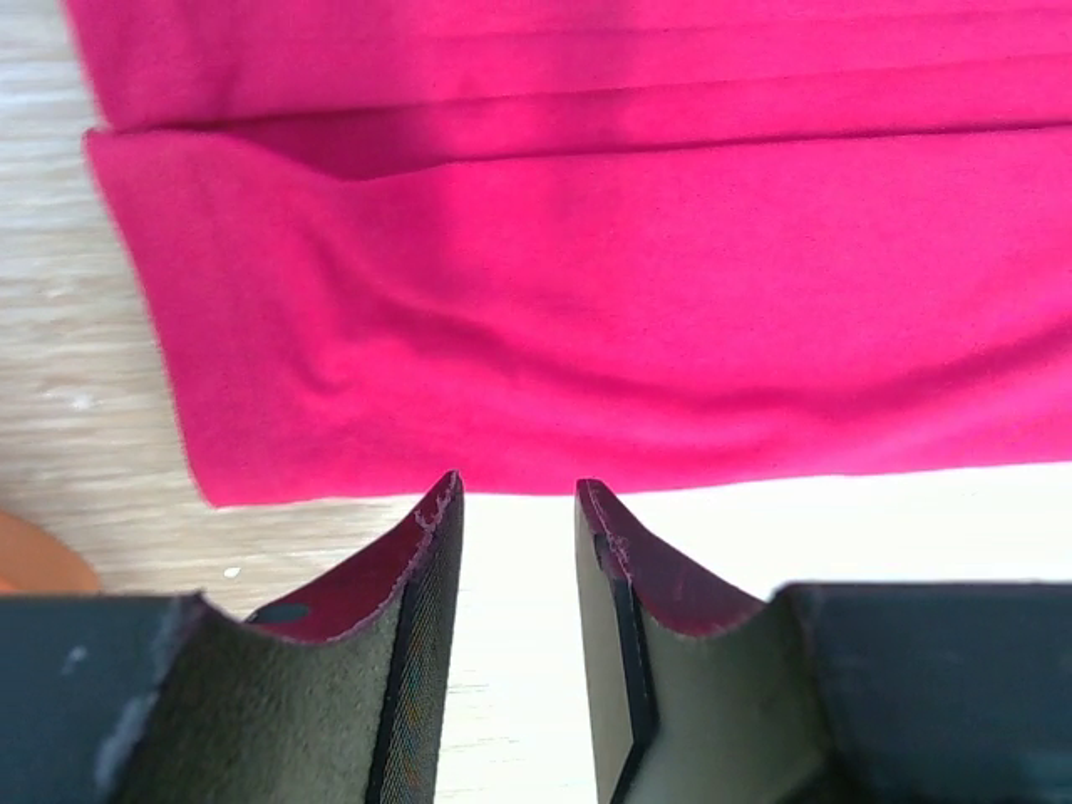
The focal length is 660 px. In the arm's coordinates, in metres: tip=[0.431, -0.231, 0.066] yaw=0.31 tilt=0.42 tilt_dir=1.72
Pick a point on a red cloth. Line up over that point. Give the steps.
Red cloth: at (642, 243)
Spot straight below the gripper: (512, 395)
Error right in the image ≈ 0.034 m
Error up in the image ≈ 0.045 m
Image right, in the arm's axes = (cos(yaw), sin(yaw)) = (cos(0.31), sin(0.31)) = (0.952, 0.305)
Image up, in the arm's axes = (-sin(yaw), cos(yaw)) = (-0.305, 0.952)
Move = error right × image right + error up × image up = 0.034 × (0.952, 0.305) + 0.045 × (-0.305, 0.952) = (0.019, 0.053) m
New position = tip + move = (0.431, -0.231) + (0.019, 0.053) = (0.450, -0.178) m
Length of the move = √(0.019² + 0.053²) = 0.056 m
Lined up before moving (within 0.02 m)? 0.056 ≥ 0.02, so no
